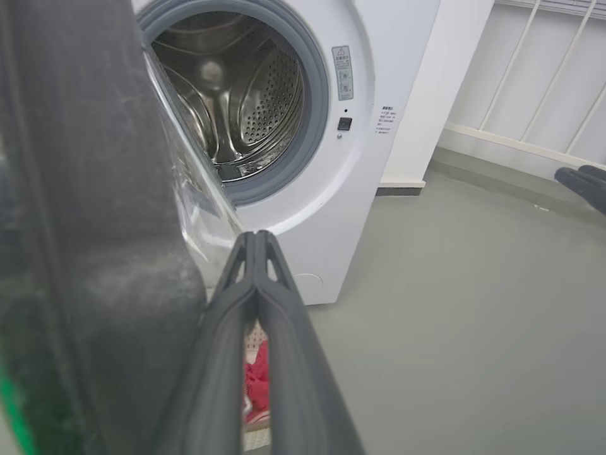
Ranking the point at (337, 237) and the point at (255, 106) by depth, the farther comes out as the point at (255, 106).
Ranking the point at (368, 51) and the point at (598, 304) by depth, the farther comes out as the point at (598, 304).
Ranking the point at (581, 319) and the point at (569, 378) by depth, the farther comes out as the point at (581, 319).
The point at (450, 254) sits one hundred thirteen centimetres from the camera.
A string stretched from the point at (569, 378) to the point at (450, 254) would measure forty-five centimetres.
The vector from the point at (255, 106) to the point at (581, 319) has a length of one hundred fourteen centimetres.
